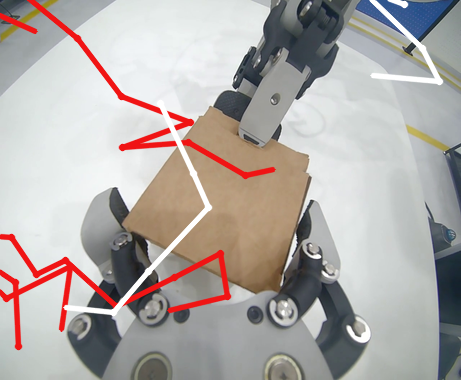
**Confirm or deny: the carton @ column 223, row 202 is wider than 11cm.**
no

